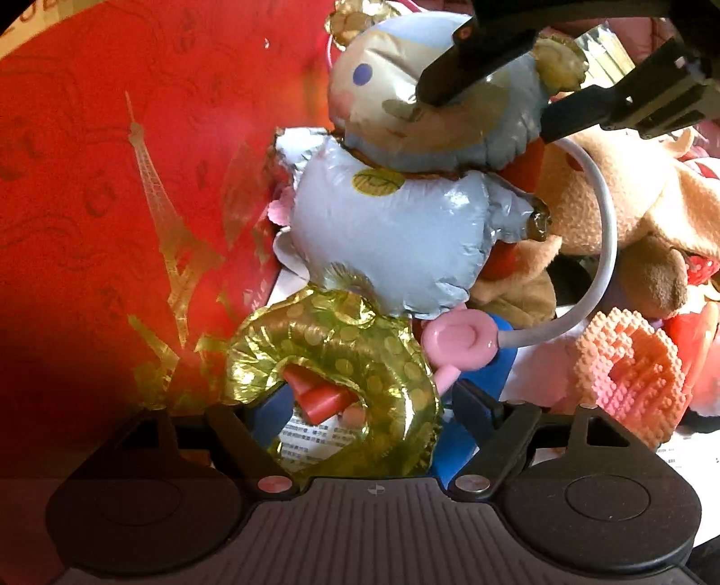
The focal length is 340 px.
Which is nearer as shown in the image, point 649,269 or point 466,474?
point 466,474

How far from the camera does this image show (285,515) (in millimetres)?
51

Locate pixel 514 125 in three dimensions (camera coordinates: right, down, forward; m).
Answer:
(0.058, -0.074, 0.116)

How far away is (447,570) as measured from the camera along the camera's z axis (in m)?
0.04

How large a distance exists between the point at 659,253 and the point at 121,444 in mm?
286

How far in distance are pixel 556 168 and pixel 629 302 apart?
11.2 centimetres

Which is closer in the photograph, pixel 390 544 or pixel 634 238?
pixel 390 544

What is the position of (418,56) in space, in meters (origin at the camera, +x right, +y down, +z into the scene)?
(0.019, -0.106, 0.115)

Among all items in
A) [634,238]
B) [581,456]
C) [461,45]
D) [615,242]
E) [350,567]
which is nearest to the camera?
[350,567]

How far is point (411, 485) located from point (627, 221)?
0.20m

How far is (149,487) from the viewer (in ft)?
0.16

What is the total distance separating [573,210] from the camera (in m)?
0.18

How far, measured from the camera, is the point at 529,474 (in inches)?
2.32

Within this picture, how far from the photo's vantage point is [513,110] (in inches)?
4.42

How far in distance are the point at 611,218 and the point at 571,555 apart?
0.17 metres

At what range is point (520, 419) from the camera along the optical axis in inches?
3.36

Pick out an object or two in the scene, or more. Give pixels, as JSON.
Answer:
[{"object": "gold foil balloon", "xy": [342, 360]}]

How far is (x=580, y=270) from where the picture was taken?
0.26 metres
